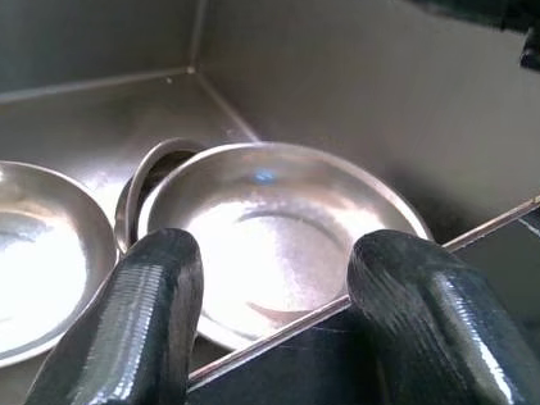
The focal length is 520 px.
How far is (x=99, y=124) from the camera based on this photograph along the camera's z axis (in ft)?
1.63

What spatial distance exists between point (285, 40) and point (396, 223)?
0.672ft

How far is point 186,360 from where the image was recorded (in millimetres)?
77

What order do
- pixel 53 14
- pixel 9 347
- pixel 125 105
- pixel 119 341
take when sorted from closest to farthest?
pixel 119 341 < pixel 9 347 < pixel 53 14 < pixel 125 105

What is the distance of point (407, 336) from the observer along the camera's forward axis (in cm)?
7.2

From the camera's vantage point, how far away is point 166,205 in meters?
0.34

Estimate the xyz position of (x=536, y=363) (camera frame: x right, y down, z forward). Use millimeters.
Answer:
(31, 18, 60)

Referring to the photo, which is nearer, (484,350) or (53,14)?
(484,350)

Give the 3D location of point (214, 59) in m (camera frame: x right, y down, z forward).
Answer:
(-0.059, -0.152, 0.549)

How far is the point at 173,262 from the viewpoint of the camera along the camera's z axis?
7.5cm

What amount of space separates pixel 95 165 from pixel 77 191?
0.204 feet

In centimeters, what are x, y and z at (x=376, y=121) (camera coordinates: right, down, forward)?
(8.4, -6.4, 41.5)

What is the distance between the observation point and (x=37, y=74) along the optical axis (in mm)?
494

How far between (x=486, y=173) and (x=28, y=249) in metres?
0.34

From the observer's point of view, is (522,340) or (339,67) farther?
(339,67)

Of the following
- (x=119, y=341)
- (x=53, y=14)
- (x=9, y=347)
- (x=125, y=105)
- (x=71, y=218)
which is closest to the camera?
(x=119, y=341)

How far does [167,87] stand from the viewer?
22.19 inches

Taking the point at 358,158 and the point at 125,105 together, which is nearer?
the point at 358,158

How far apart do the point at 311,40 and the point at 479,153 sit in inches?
6.75

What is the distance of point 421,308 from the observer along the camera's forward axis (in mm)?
69

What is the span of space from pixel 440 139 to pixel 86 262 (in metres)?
0.28

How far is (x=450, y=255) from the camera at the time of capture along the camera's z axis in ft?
0.26

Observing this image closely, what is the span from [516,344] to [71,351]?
0.05m
